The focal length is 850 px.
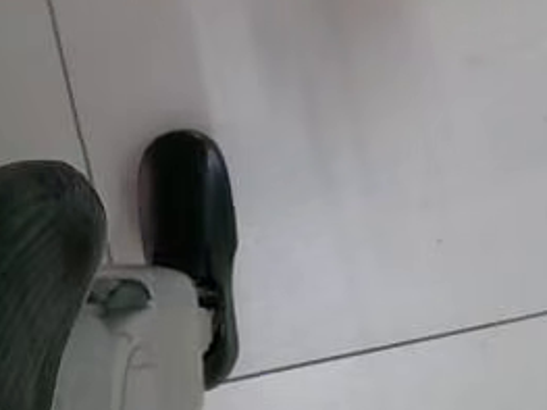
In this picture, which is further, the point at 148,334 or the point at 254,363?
the point at 254,363

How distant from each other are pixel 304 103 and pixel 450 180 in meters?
0.127

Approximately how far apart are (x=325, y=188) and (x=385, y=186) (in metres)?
0.047

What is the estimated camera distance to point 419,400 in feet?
2.247

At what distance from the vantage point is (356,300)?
0.668 metres

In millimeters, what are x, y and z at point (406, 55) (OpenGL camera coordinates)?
(101, 115, -634)

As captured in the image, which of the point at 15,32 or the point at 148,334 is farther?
the point at 15,32

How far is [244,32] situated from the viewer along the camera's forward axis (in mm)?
630

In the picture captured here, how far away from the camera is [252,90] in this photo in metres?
0.639

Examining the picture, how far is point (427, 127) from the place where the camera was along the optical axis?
0.645 meters

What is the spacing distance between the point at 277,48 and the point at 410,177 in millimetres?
143

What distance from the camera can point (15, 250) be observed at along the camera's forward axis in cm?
8.2

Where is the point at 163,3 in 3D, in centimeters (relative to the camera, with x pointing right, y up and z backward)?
(-8.5, 15.5, -62.6)

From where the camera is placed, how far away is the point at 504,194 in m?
0.654

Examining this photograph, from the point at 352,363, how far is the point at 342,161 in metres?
0.160

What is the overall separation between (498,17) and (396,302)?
233 mm

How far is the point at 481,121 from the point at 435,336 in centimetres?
17.1

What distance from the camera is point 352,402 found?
2.252 feet

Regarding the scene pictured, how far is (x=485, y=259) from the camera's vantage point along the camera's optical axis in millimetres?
662

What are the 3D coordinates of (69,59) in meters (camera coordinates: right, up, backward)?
(-0.158, 0.113, -0.634)

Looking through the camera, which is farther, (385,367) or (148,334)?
(385,367)
